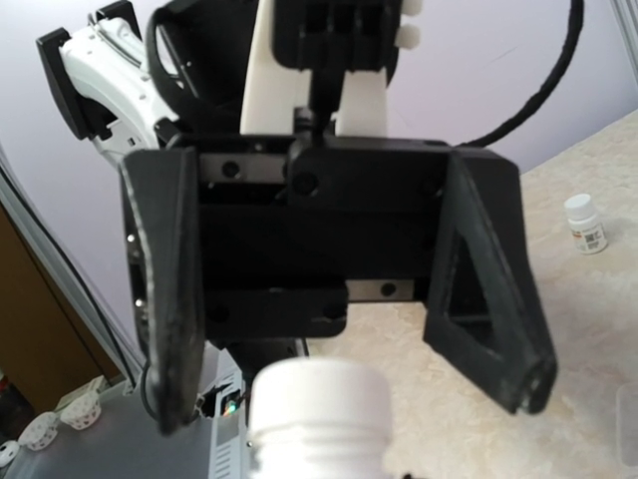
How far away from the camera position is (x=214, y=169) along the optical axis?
6.16 inches

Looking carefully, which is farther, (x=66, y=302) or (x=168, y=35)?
(x=66, y=302)

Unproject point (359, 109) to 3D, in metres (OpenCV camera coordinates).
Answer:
(0.015, -0.043, 0.164)

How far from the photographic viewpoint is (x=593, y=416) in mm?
330

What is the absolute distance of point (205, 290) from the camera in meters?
0.159

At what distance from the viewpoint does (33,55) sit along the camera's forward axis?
0.664m

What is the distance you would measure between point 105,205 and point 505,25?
2.254 feet

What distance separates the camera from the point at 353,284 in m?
0.176

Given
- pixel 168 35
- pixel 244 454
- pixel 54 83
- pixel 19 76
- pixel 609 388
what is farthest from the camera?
pixel 19 76

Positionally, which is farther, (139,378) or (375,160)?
(139,378)

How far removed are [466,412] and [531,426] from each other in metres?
0.062

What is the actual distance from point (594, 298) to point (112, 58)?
1.525ft

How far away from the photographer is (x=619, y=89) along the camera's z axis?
80.7 centimetres

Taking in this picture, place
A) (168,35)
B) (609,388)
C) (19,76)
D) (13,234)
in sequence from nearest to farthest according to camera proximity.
(168,35)
(609,388)
(19,76)
(13,234)

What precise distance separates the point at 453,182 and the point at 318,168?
41mm

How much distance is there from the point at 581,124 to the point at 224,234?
33.17 inches

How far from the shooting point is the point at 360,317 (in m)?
0.632

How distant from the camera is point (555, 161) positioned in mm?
751

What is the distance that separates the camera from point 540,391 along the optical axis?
0.327ft

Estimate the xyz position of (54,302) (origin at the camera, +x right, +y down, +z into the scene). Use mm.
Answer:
(-423, 103, 772)

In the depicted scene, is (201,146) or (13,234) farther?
(13,234)

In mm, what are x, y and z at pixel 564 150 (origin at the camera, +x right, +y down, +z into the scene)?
(435, -156, 823)

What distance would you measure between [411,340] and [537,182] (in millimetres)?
353
